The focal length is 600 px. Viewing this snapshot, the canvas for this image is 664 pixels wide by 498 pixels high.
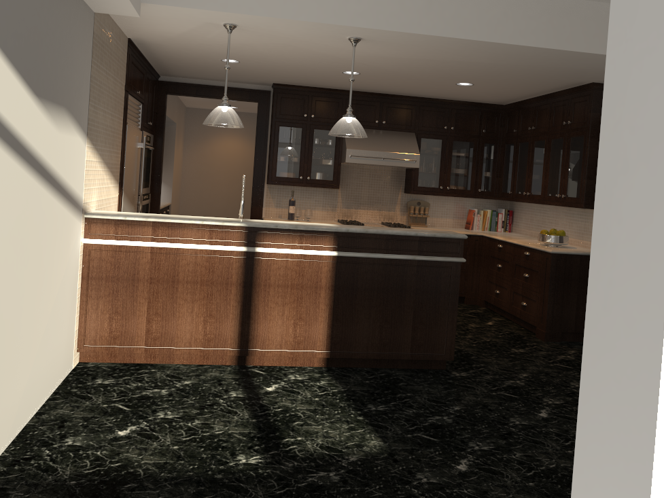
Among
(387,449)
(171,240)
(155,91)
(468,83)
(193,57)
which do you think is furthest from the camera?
(155,91)

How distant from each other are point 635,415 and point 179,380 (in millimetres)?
3820

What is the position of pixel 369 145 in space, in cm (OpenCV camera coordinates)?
(46, -127, 731)

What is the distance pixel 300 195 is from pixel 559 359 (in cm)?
377

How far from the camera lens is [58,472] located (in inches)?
114

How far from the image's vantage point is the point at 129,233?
4.33 m

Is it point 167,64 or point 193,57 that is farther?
point 167,64

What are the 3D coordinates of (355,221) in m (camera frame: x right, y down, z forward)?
(0.29, -0.35, 7.59)

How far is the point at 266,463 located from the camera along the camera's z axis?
3.13 meters

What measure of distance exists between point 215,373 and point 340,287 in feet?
3.60

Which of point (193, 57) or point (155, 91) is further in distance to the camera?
point (155, 91)

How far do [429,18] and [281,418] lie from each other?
9.87 ft

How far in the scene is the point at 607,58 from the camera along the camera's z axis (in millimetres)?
815

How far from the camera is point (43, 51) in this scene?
3068 millimetres

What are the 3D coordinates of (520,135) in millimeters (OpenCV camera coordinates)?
(2333, -1400, 7311)

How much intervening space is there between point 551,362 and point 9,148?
450 centimetres

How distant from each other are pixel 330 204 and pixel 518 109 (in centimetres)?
267

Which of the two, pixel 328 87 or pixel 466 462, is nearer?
pixel 466 462

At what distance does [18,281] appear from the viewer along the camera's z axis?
304cm

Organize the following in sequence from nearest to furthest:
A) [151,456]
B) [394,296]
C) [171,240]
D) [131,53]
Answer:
1. [151,456]
2. [171,240]
3. [394,296]
4. [131,53]

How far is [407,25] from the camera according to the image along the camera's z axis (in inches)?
172

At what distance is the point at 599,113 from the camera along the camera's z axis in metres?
5.86

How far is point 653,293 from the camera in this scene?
28.6 inches
